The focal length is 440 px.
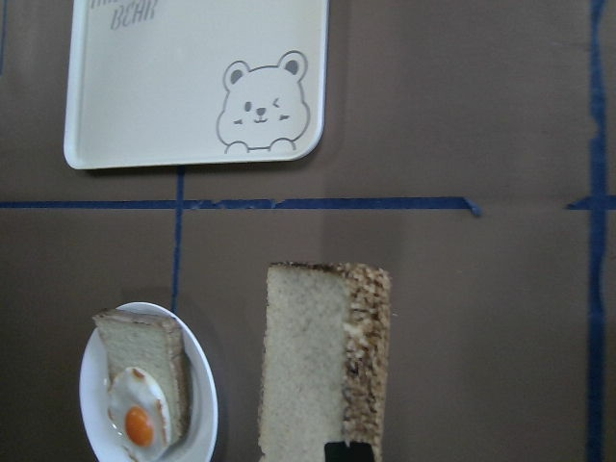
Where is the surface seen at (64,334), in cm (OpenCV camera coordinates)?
(-31.8, 13.7, 57.9)

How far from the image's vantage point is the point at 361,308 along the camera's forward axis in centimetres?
14.9

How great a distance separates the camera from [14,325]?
24.95 inches

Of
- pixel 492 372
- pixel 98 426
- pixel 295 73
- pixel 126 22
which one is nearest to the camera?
pixel 492 372

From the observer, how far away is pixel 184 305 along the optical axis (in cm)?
48.5

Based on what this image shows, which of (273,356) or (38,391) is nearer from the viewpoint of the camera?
(273,356)

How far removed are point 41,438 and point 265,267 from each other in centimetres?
41.8

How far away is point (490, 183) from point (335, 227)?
0.136 m

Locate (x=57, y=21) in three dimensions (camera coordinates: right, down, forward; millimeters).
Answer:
(-366, -302, 643)

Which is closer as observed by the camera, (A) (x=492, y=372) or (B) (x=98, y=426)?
(A) (x=492, y=372)

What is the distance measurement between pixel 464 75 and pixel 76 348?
0.545 metres

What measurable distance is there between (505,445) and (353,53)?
35.0cm

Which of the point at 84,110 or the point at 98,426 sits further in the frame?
the point at 84,110

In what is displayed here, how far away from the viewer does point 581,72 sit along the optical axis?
0.324m

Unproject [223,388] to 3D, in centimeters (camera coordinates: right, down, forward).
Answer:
(-8.7, 16.1, 45.1)

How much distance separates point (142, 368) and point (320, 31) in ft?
1.246

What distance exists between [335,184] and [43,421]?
20.02 inches

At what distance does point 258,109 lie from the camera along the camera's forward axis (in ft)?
1.494

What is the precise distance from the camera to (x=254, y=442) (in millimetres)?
429

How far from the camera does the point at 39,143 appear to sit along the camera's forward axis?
25.11 inches

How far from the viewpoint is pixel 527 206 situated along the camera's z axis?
13.18 inches

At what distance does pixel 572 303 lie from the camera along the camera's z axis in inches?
12.46

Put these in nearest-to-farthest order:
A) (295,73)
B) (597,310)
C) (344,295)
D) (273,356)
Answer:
1. (344,295)
2. (273,356)
3. (597,310)
4. (295,73)
